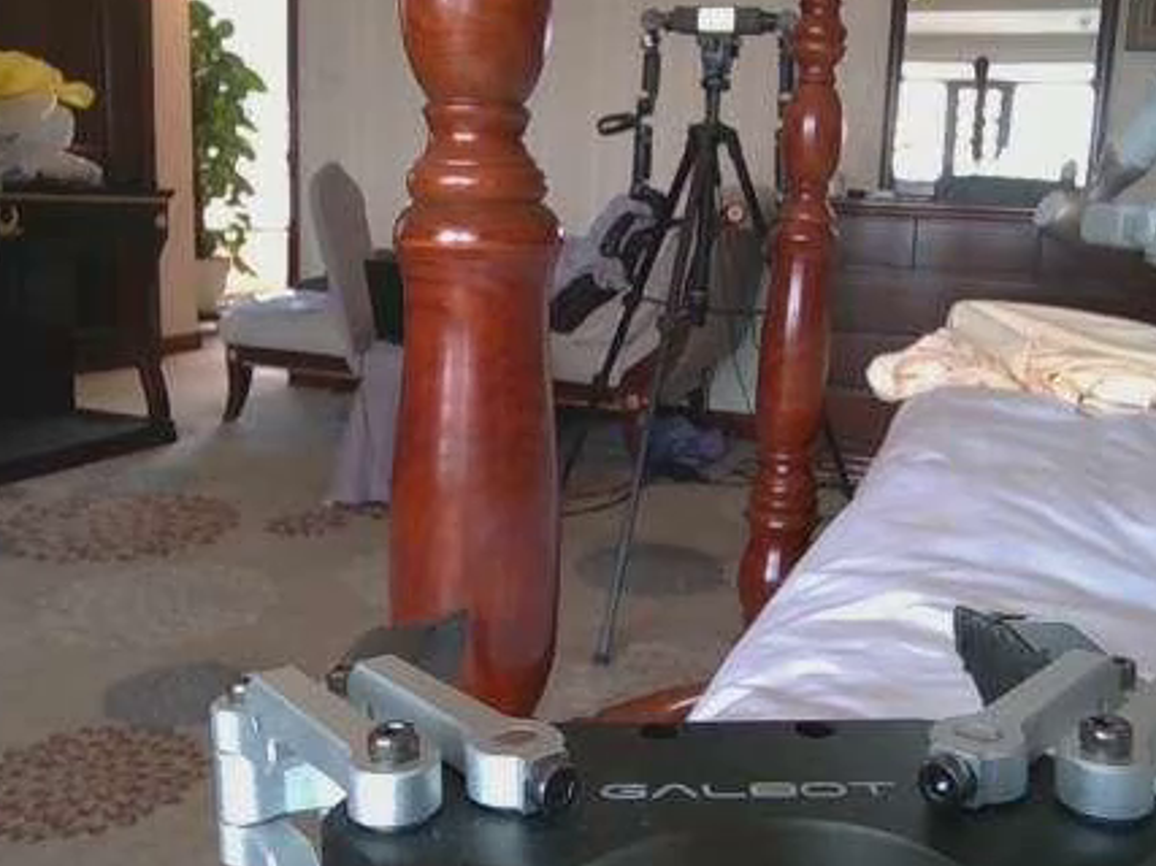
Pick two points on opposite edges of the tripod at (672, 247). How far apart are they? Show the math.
Physical span ≈ 129.9 cm
Edge pixels: (606, 660), (711, 8)
Span in pixels = √((711 − 606)² + (660 − 8)²) = 660 px
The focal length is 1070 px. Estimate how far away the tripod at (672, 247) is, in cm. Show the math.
Distance from the camera = focal length × physical span ÷ span in pixels = 1070 × 129.9 ÷ 660 = 210.6 cm
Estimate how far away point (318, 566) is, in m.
2.36
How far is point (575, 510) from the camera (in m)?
2.88
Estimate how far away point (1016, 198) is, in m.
3.37
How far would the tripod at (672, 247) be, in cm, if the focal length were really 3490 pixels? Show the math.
Distance from the camera = focal length × physical span ÷ span in pixels = 3490 × 129.9 ÷ 660 = 686.9 cm
